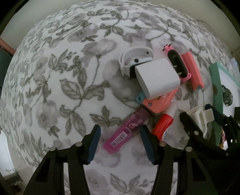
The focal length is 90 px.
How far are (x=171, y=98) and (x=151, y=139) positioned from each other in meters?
0.064

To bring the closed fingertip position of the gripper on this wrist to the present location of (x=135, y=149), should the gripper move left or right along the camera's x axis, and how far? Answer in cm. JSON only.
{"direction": "right", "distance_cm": 2.4}

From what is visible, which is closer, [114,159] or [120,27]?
[114,159]

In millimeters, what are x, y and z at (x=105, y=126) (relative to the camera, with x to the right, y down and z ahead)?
(-21, 34, 130)

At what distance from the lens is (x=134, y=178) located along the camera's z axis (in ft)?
0.382

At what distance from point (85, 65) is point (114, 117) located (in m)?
0.101

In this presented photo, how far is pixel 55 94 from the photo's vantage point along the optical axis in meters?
0.139

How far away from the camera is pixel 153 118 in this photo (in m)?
0.128

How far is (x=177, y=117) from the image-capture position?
0.127m

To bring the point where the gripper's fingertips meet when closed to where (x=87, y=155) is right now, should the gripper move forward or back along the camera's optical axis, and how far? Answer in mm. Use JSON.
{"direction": "back", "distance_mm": 62}

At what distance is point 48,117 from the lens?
0.443 ft

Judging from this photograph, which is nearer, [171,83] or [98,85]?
[171,83]

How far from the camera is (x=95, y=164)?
123 millimetres

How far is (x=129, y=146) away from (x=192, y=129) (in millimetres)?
94

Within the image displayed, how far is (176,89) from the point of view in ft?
0.370

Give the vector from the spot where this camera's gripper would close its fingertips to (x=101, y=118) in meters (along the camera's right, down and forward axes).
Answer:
(-0.026, -0.012, 0.001)

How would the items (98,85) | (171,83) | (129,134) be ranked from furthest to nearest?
(98,85) > (129,134) > (171,83)

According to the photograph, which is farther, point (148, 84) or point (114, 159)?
point (114, 159)

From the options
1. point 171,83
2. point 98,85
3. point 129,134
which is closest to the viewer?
point 171,83

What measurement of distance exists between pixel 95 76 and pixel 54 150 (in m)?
0.119

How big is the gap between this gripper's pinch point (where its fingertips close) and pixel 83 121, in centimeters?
5.6

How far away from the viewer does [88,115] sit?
0.133 m

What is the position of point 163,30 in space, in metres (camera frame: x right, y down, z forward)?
(0.104, -0.172, 0.147)

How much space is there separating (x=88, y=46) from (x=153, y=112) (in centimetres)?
16.4

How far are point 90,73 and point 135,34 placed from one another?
11.9 centimetres

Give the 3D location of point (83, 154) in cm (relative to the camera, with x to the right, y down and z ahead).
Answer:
(-3.3, 4.7, 7.0)

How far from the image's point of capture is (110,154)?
0.124 meters
